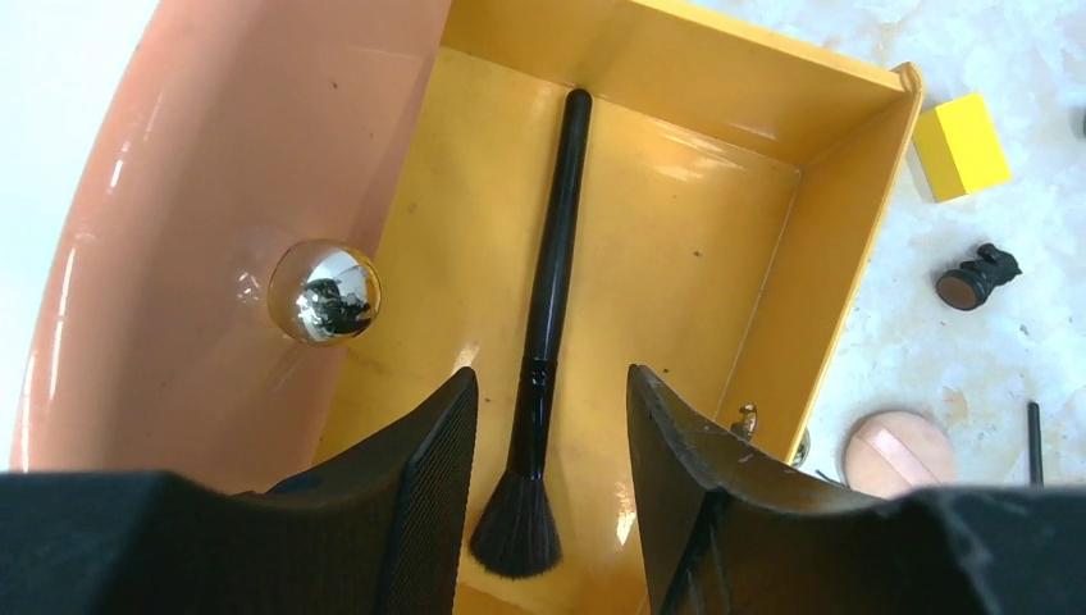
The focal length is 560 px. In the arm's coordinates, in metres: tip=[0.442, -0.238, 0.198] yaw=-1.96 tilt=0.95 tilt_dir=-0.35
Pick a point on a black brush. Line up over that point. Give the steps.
Black brush: at (514, 545)
Going straight down, the gripper lands at: (561, 370)
Gap right in the image ≈ -0.018 m
Gap up in the image ≈ -0.067 m
Image right, in the arm's axes = (cos(yaw), sin(yaw)) = (cos(-1.96), sin(-1.96)) = (-0.379, -0.925)
Image up, in the arm's axes = (-sin(yaw), cos(yaw)) = (0.925, -0.379)
Move = gap right · image right + gap up · image up = -0.018 · (-0.379, -0.925) + (-0.067) · (0.925, -0.379) = (-0.055, 0.042) m
Goal = tip + move = (0.442, -0.238) + (-0.055, 0.042) = (0.387, -0.196) m
Distance to move = √((-0.055)² + 0.042²) = 0.069 m
Lined up before the move (within 0.02 m)? 0.069 ≥ 0.02, so no
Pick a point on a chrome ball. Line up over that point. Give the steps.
Chrome ball: at (325, 285)
Going straight down, the gripper lands at: (561, 370)
Gap right in the image ≈ -0.043 m
Gap up in the image ≈ 0.020 m
Image right, in the arm's axes = (cos(yaw), sin(yaw)) = (cos(-1.96), sin(-1.96)) = (-0.379, -0.925)
Image up, in the arm's axes = (-sin(yaw), cos(yaw)) = (0.925, -0.379)
Move = gap right · image right + gap up · image up = -0.043 · (-0.379, -0.925) + 0.020 · (0.925, -0.379) = (0.035, 0.032) m
Goal = tip + move = (0.442, -0.238) + (0.035, 0.032) = (0.477, -0.206) m
Distance to move = √(0.035² + 0.032²) = 0.047 m
Lined up before the move (within 0.02 m)? 0.047 ≥ 0.02, so no
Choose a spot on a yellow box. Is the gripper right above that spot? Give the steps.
Yellow box: at (959, 150)
Going straight down, the gripper lands at: (561, 370)
Gap right in the image ≈ 0.208 m
Gap up in the image ≈ 0.112 m
Image right, in the arm's axes = (cos(yaw), sin(yaw)) = (cos(-1.96), sin(-1.96)) = (-0.379, -0.925)
Image up, in the arm's axes = (-sin(yaw), cos(yaw)) = (0.925, -0.379)
Move = gap right · image right + gap up · image up = 0.208 · (-0.379, -0.925) + 0.112 · (0.925, -0.379) = (0.025, -0.235) m
Goal = tip + move = (0.442, -0.238) + (0.025, -0.235) = (0.467, -0.473) m
Distance to move = √(0.025² + (-0.235)²) = 0.236 m
Lined up (within 0.02 m)? 0.236 ≥ 0.02, so no
